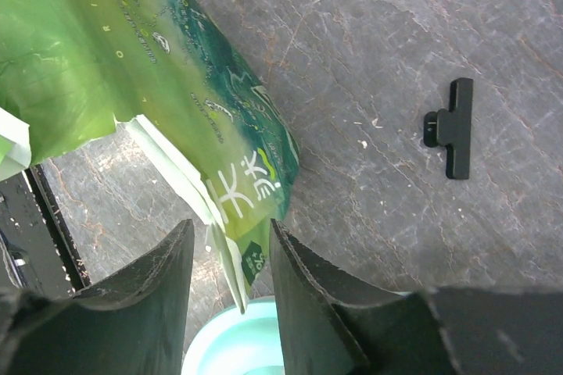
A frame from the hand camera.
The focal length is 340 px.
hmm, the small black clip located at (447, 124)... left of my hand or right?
right
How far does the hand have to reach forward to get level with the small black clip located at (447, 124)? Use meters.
0.17
